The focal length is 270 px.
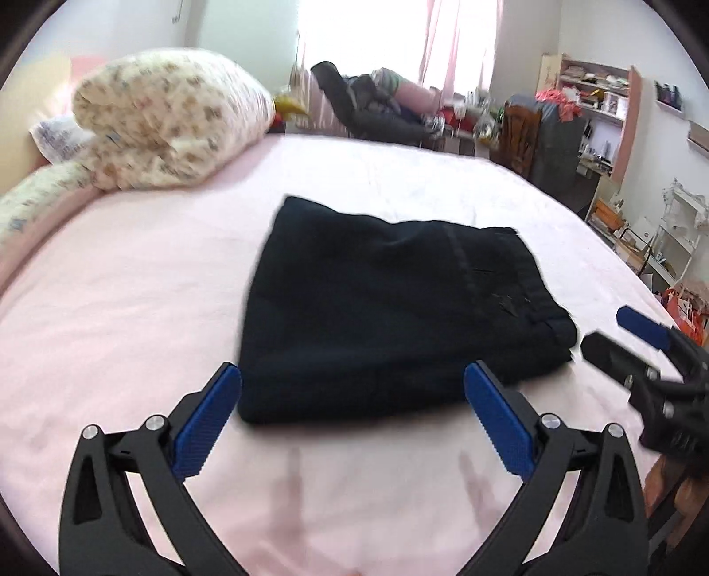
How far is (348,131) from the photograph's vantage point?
1535 mm

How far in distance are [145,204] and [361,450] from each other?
1.807 feet

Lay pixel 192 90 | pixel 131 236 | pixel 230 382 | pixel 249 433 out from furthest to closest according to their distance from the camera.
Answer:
pixel 192 90 > pixel 131 236 > pixel 249 433 > pixel 230 382

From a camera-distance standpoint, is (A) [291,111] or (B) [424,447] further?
(A) [291,111]

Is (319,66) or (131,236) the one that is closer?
(131,236)

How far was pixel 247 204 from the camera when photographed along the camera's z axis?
42.6cm

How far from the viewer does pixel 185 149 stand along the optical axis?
16.52 inches

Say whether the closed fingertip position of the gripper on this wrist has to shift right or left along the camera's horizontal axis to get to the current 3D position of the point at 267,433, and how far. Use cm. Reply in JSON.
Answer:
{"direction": "left", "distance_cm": 5.5}

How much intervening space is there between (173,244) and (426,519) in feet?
1.315

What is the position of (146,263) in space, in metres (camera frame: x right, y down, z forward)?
(-0.260, -0.033, 0.269)

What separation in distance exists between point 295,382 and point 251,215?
324mm

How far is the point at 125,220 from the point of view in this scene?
13.69 inches

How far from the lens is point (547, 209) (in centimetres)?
68.8

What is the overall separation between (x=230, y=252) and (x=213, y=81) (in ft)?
1.506

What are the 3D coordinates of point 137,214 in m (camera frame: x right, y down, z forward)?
(-0.396, -0.138, 0.368)

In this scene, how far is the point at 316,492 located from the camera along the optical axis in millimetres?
127

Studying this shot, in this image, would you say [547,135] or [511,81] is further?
[511,81]

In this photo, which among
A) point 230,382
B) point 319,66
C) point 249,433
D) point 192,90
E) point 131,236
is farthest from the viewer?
point 319,66

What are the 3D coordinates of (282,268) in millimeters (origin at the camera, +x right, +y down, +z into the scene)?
(-60, -19, 225)

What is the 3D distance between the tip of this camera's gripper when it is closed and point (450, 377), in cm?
7.3

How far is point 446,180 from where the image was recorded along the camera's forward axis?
0.718 m

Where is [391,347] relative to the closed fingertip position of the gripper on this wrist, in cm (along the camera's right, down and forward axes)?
(2.4, 0.1, 3.6)

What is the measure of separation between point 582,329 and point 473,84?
2.636 m

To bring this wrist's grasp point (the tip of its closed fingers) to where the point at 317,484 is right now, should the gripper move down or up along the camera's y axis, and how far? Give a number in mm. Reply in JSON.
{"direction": "down", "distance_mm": 81}

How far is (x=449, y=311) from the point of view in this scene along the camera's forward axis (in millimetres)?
216

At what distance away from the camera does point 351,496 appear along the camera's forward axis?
0.418 feet

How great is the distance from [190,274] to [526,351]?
33.6cm
